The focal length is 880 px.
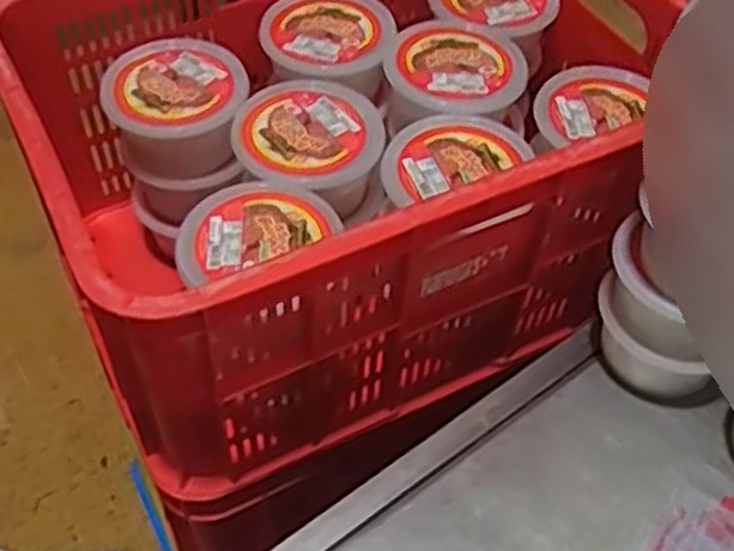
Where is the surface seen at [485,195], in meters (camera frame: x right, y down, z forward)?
(0.077, -0.052, 0.575)

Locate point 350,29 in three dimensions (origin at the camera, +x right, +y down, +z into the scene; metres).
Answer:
(-0.015, -0.217, 0.779)

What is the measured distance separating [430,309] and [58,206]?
10.94 inches

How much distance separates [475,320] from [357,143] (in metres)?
0.192

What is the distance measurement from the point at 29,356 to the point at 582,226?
4.391ft

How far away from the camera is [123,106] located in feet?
2.313

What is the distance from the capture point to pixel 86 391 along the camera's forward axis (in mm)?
1643

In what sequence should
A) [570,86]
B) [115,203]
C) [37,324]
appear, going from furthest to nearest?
[37,324]
[115,203]
[570,86]

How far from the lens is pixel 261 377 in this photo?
61.8 centimetres

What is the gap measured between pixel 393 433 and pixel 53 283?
4.100 feet

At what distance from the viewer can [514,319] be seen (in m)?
0.783

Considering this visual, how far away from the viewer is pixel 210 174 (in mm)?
755

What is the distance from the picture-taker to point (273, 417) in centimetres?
69.8

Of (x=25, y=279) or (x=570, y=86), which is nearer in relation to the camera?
(x=570, y=86)

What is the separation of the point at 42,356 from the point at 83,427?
0.188 meters

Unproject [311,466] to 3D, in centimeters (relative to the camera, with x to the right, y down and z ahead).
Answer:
(-4.7, 16.3, 74.7)

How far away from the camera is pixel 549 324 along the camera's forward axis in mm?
801

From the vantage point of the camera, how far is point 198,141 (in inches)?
28.24

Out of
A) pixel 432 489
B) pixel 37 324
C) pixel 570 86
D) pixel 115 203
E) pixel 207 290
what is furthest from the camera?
pixel 37 324

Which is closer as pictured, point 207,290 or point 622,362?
point 207,290

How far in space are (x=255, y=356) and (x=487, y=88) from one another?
296mm

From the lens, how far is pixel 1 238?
6.049 ft

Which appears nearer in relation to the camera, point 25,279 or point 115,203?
point 115,203
